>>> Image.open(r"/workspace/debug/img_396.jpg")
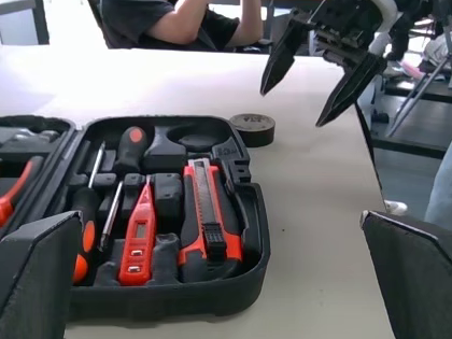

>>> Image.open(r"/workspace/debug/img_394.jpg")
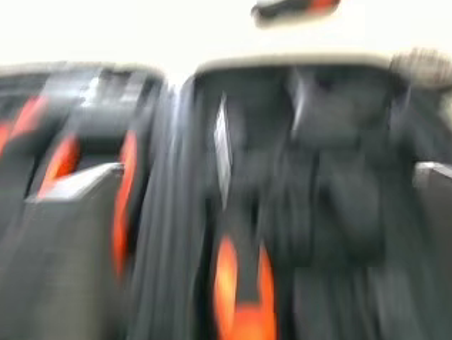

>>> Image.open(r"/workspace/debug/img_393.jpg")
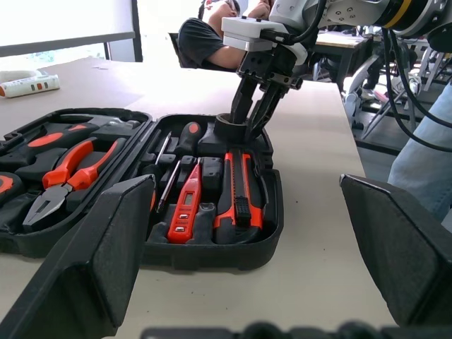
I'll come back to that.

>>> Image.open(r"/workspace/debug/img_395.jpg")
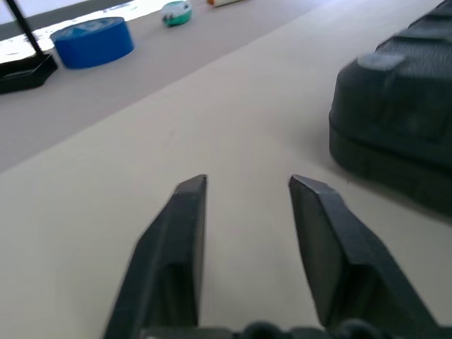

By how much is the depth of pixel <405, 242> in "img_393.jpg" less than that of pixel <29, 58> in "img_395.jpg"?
36 centimeters.
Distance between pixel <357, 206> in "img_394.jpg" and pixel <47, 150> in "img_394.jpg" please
About 16 centimeters.
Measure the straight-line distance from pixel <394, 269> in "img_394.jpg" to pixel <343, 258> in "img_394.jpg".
About 2 centimeters.
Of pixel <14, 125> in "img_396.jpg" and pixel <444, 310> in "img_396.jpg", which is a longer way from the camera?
Pixel <14, 125> in "img_396.jpg".
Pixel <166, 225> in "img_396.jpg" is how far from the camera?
About 28 centimeters.
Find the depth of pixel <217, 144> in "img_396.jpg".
About 37 centimeters.
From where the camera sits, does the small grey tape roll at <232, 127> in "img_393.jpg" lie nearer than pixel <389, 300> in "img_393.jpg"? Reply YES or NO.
NO.
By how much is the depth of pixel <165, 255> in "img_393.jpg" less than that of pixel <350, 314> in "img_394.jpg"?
3 centimeters.
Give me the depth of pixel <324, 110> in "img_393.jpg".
About 52 centimeters.
